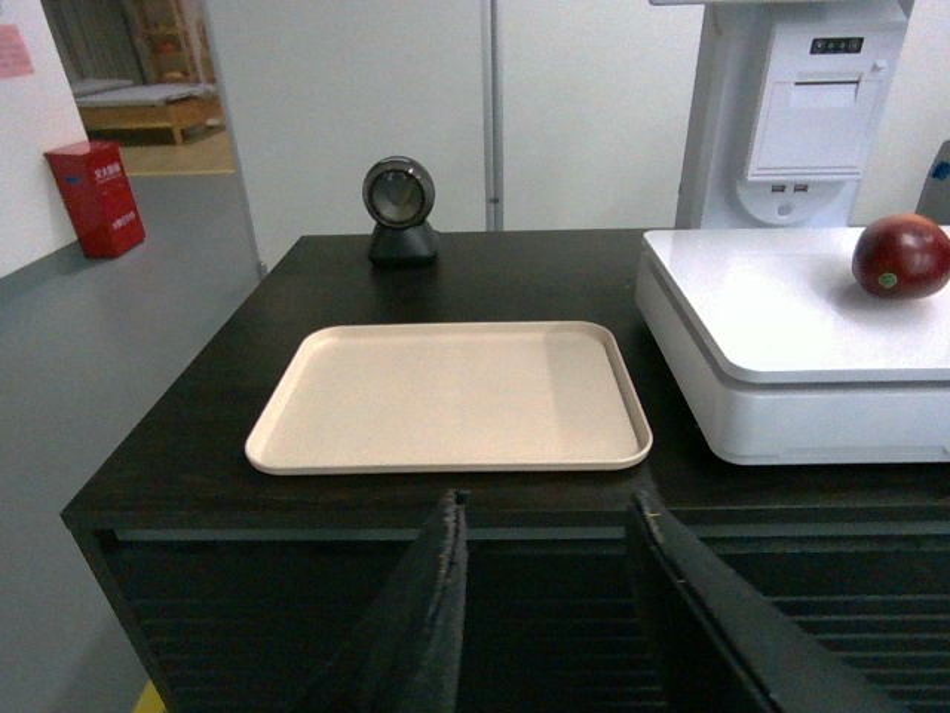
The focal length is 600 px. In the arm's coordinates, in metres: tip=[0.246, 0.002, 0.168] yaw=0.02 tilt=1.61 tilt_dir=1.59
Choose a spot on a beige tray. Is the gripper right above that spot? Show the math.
Beige tray: at (444, 394)
Spot straight below the gripper: below the image
Offset right in the image: about -0.046 m
Offset up in the image: about 0.366 m
Image right, in the arm's axes = (cos(yaw), sin(yaw)) = (cos(0.02), sin(0.02)) = (1.000, 0.020)
Image up, in the arm's axes = (-sin(yaw), cos(yaw)) = (-0.020, 1.000)
Move = offset right * image right + offset up * image up = -0.046 * (1.000, 0.020) + 0.366 * (-0.020, 1.000) = (-0.053, 0.365) m
Goal = tip + move = (0.246, 0.002) + (-0.053, 0.365) = (0.193, 0.367) m
Length of the move = sqrt((-0.053)^2 + 0.365^2) = 0.369 m
Lined up (within 0.02 m)? 0.369 >= 0.02, so no
